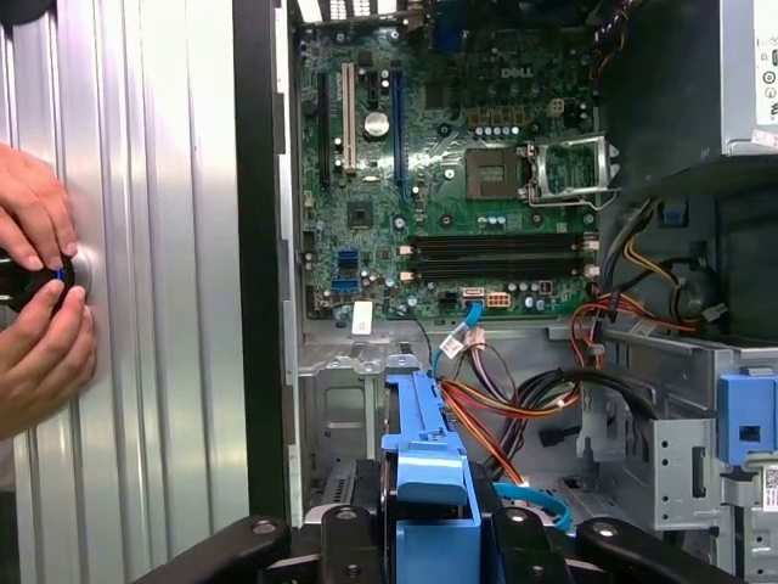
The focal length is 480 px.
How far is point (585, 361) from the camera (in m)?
0.389
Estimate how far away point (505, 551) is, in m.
0.093
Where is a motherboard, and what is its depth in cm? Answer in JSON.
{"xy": [422, 228], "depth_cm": 39.8}
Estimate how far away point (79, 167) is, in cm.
41.6
